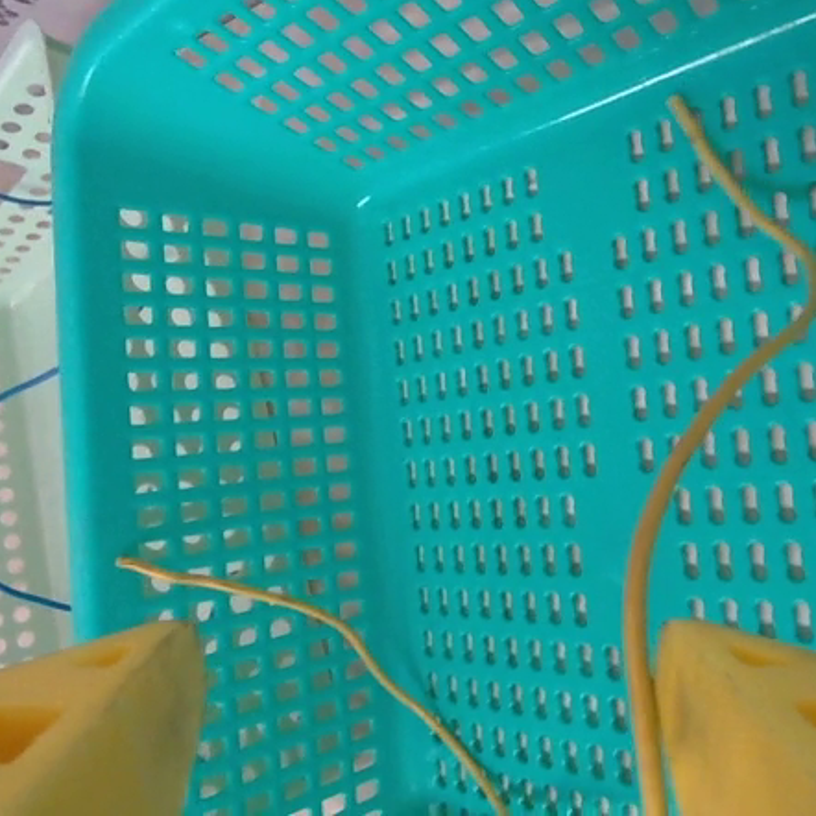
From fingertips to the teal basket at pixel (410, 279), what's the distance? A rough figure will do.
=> 7 inches
